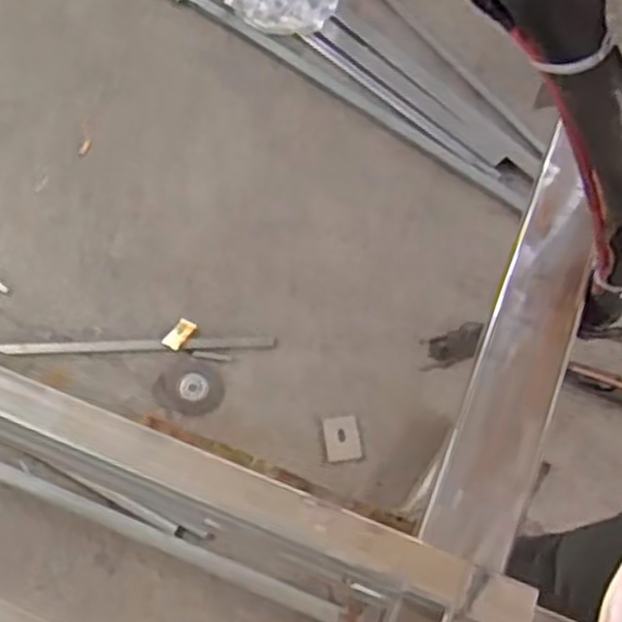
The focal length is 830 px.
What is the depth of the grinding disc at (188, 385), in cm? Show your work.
Edges: (159, 375), (222, 401)
Actual size ≈ 12.9 cm
Size in pixels = √((222 - 159)² + (401 - 375)²) = 68 px
Depth = focal length · actual size / size in pixels = 830 · 12.9 / 68 = 157.5 cm
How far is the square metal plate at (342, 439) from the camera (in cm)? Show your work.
Edges: (338, 416), (345, 462)
Actual size ≈ 8.5 cm
Size in pixels = √((345 - 338)² + (462 - 416)²) = 47 px
Depth = focal length · actual size / size in pixels = 830 · 8.5 / 47 = 150.1 cm
